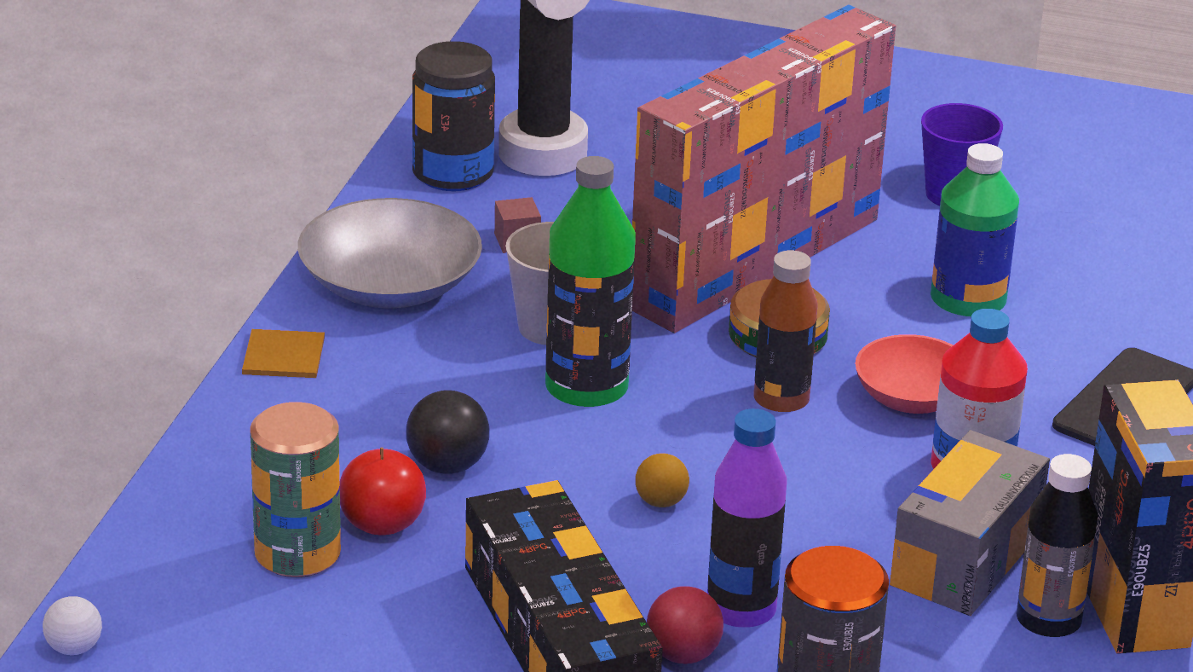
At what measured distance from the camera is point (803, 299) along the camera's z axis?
8.168ft

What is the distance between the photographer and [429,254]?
8.902 ft

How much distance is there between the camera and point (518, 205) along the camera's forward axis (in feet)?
8.983

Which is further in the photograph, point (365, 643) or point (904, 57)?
point (904, 57)

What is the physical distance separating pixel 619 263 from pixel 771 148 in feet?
0.756

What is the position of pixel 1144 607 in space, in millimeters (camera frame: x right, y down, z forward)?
(405, 201, 2266)

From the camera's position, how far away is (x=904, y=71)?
304.9 centimetres

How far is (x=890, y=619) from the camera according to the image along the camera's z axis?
7.589ft

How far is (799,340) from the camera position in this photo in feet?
8.213

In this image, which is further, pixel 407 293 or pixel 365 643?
pixel 407 293

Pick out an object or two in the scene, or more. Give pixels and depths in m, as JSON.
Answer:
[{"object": "block", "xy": [513, 217], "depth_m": 2.721}, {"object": "box", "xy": [553, 585], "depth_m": 2.225}]

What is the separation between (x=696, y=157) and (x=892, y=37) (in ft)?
0.845

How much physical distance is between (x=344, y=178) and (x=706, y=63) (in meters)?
1.457

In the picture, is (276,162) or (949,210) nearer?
(949,210)

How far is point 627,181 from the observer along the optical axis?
2849 mm

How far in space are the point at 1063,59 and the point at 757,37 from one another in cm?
91.2

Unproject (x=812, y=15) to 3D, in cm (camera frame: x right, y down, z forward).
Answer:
(34.6, -51.2, 490.5)

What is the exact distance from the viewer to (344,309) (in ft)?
8.694
